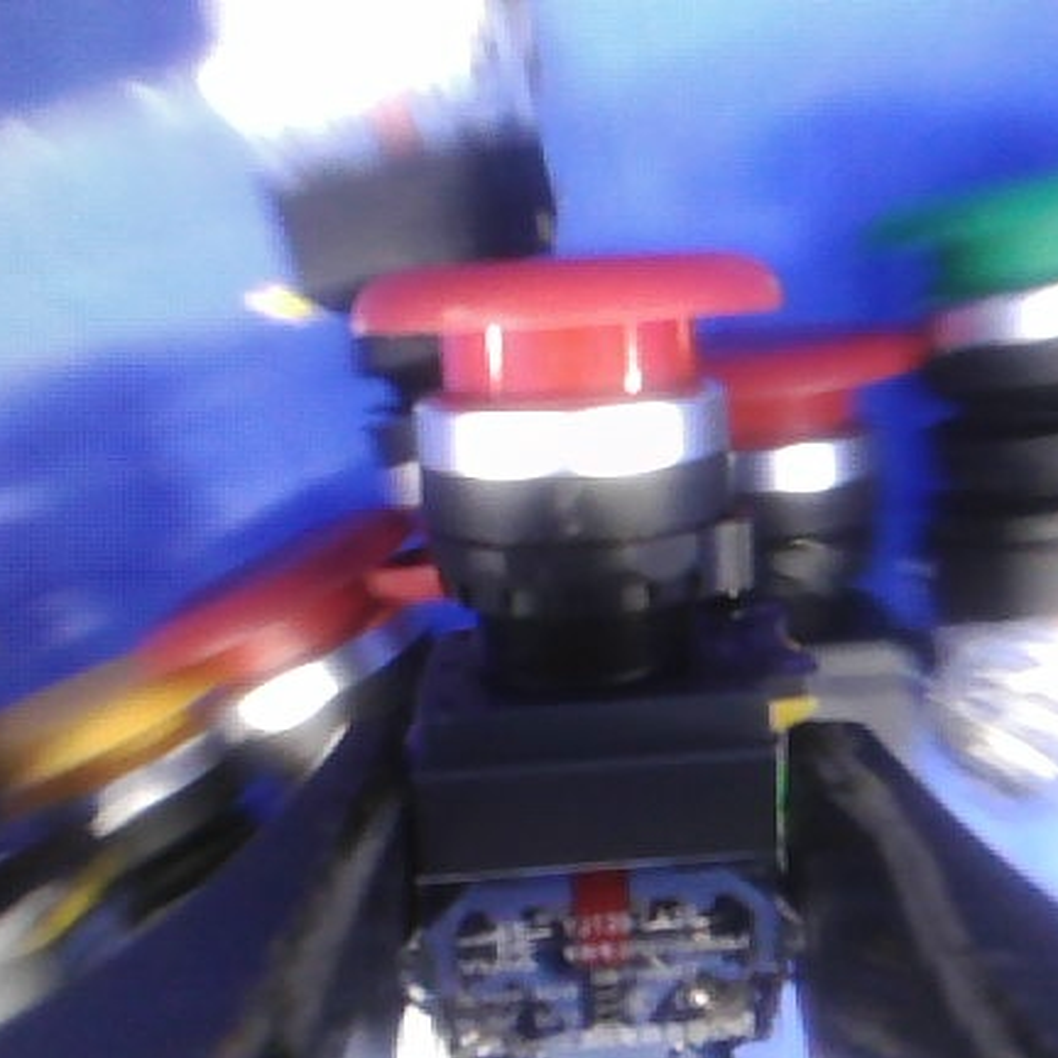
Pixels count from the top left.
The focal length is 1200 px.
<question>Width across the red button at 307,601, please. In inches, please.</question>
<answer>Approx. 0.6 inches.</answer>
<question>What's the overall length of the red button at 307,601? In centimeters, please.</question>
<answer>Approx. 3.4 centimeters.</answer>
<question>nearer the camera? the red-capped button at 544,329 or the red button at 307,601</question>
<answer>The red-capped button.</answer>
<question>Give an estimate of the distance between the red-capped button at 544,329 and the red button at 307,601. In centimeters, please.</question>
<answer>Approx. 7.6 centimeters.</answer>
